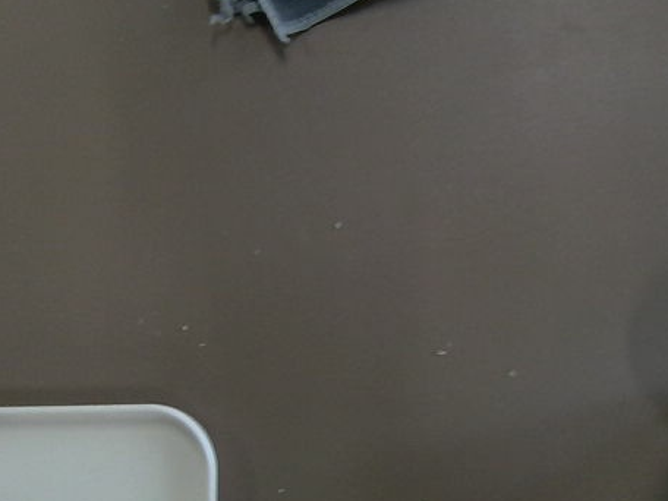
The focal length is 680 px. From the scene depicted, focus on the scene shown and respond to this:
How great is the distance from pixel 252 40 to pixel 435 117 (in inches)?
4.20

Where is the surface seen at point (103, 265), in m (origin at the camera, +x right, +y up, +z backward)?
(-0.123, -0.008, -0.369)

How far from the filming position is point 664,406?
0.313 m

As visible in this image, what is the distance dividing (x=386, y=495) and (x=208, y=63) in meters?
0.244

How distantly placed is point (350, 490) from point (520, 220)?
0.159 meters

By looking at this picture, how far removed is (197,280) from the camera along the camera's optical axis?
1.180 ft

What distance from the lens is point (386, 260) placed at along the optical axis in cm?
34.4

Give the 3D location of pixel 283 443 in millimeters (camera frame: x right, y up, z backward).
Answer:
(-26, -98, -342)

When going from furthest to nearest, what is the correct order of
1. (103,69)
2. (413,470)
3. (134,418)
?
(103,69)
(134,418)
(413,470)

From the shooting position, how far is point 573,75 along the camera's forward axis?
1.110 feet

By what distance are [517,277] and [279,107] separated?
152mm

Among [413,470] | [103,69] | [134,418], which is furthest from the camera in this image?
[103,69]

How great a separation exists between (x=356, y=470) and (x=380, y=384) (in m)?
0.045

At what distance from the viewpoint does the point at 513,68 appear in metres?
0.344

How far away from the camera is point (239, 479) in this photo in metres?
0.343

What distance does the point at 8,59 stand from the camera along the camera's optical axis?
1.288 ft

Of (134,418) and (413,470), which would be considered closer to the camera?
(413,470)

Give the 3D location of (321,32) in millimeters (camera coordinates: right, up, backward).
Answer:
(-6, 114, -363)

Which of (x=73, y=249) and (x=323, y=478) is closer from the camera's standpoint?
(x=323, y=478)

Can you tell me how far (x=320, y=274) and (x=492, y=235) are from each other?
0.090 m

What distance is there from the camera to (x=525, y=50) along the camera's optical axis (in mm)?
344

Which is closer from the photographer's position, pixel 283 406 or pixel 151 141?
pixel 283 406

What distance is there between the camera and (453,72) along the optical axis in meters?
0.349
